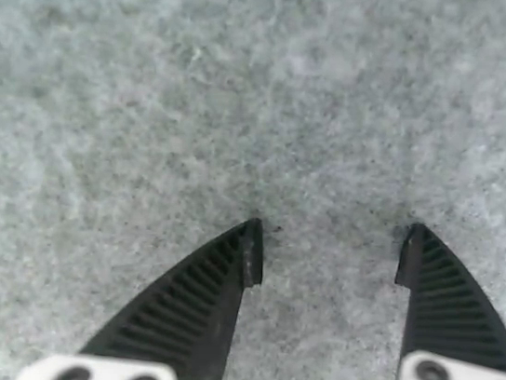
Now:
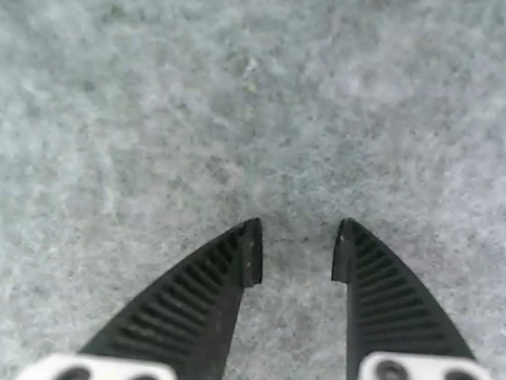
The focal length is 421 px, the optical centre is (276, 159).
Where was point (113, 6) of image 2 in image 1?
[51, 9]
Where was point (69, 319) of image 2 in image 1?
[52, 327]
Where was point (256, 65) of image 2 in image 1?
[201, 54]
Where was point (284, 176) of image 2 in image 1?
[247, 166]
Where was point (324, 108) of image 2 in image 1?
[277, 91]
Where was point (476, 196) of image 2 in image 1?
[449, 168]
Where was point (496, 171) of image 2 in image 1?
[467, 141]
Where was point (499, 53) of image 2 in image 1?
[456, 15]
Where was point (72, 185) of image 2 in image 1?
[36, 194]
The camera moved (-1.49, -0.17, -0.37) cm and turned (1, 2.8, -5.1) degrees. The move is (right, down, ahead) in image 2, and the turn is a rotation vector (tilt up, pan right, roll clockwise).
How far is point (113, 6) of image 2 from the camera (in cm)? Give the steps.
In image 1: (51, 9)
Lens distortion: small
Without the rotation = (51, 9) rotated by (-1, -2.8, 5.1) degrees = (40, -7)
Parallax in x = 40 - 113 = -73 px
Pixels from centre = 40 - 276 = -236 px
Depth = (focal length * move right - pixels from centre * move ahead) / parallax = (421 * (-1.49) - (-236) * (-0.37)) / (-73) = (-627.29 - 87.32) / (-73) = -714.61 / (-73) = 9.8 cm
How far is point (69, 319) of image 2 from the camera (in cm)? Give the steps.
In image 1: (52, 327)
Lens distortion: small
Without the rotation = (52, 327) rotated by (-1, -2.8, 5.1) degrees = (8, 318)
Parallax in x = 8 - 69 = -61 px
Pixels from centre = 8 - 276 = -268 px
Depth = (focal length * move right - pixels from centre * move ahead) / parallax = (421 * (-1.49) - (-268) * (-0.37)) / (-61) = (-627.29 - 99.16) / (-61) = -726.45 / (-61) = 11.9 cm
